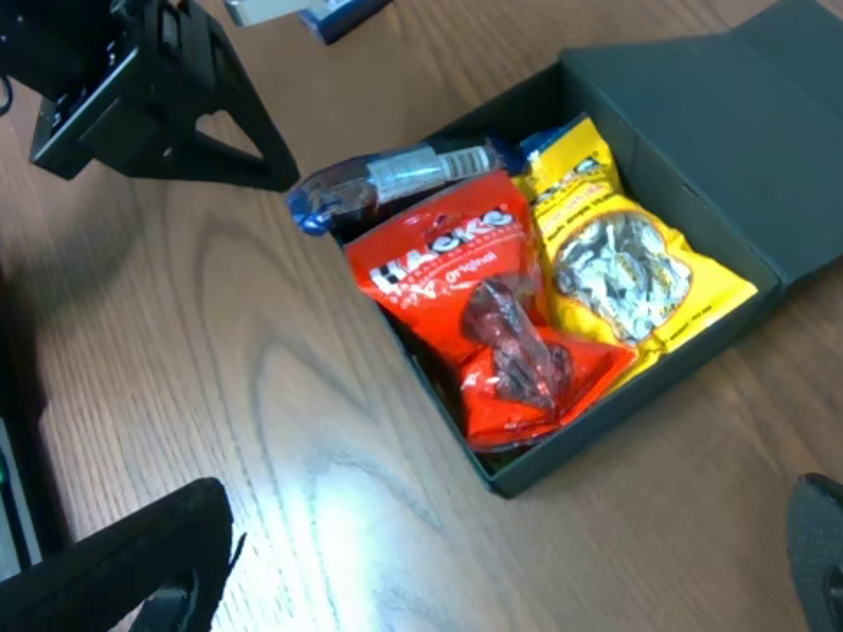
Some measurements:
Input: To center the gripper's aim on the box at x=789, y=143, which vertical direction in the camera picture?
Output: up
Input: How far do I need to slide sideways to line up with the box at x=789, y=143?
Output: 188 millimeters right
Input: Measured only along the gripper's pointing direction, how far away from the fingertips is the box at x=789, y=143?
Output: around 316 millimeters
